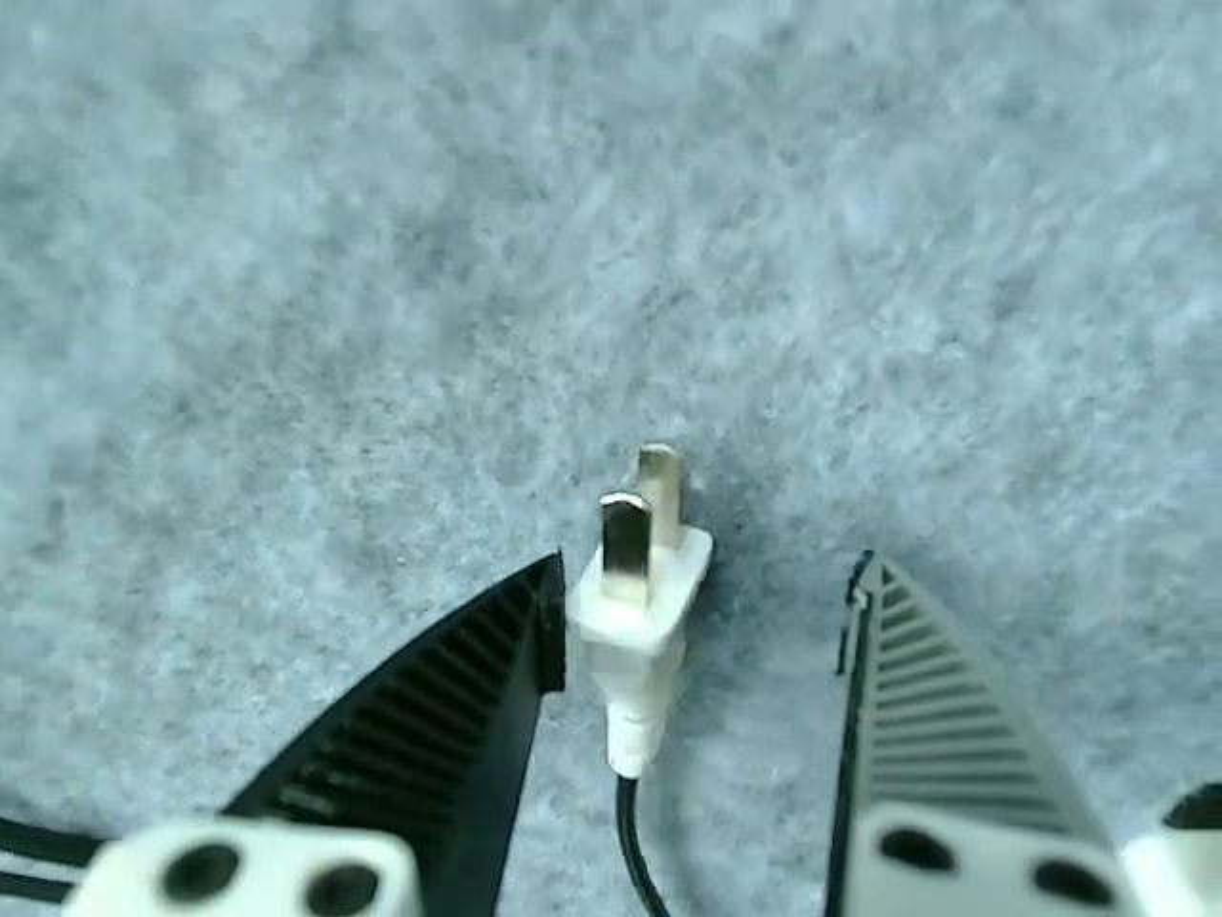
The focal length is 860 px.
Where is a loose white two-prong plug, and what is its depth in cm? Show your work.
Location: (642, 608)
Edge pixels: (574, 593), (682, 621)
Apparent size = √((682 - 574)² + (621 - 593)²) = 112 px
Real size ≈ 1.5 cm
Depth = focal length · real size / apparent size = 860 · 1.5 / 112 = 11.5 cm
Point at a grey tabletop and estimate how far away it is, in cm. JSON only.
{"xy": [289, 230], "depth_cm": 10.8}
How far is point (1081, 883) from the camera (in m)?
0.069
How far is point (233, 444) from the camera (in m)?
0.125
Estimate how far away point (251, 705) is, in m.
0.151
